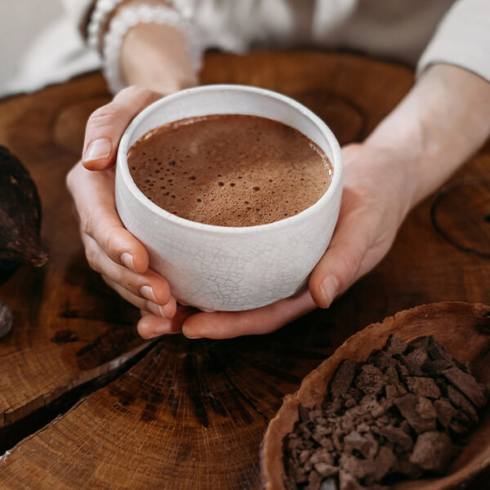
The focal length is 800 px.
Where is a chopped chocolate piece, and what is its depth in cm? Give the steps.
Pixel: (433, 452)
Endpoints: (413, 449), (454, 454)
Size in pixels = √((454 - 413)² + (454 - 449)²) = 41 px
Physical size ≈ 1.7 cm
Depth = focal length × physical size / size in pixels = 800 × 1.7 / 41 = 33.2 cm
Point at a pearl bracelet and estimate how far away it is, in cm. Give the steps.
Pixel: (132, 21)
Endpoints: (103, 54), (188, 20)
Size in pixels = √((188 - 103)² + (54 - 20)²) = 92 px
Physical size ≈ 6.1 cm
Depth = focal length × physical size / size in pixels = 800 × 6.1 / 92 = 53.0 cm
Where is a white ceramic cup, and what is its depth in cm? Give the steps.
Pixel: (230, 248)
Endpoints: (206, 86), (248, 309)
Size in pixels = √((248 - 206)² + (309 - 86)²) = 227 px
Physical size ≈ 9.7 cm
Depth = focal length × physical size / size in pixels = 800 × 9.7 / 227 = 34.2 cm
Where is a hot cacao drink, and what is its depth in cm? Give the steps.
Pixel: (230, 170)
Endpoints: (129, 163), (331, 175)
Size in pixels = √((331 - 129)² + (175 - 163)²) = 202 px
Physical size ≈ 9.4 cm
Depth = focal length × physical size / size in pixels = 800 × 9.4 / 202 = 37.2 cm
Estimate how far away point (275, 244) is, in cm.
33.1
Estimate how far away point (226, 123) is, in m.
0.39
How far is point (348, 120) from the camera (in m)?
0.53
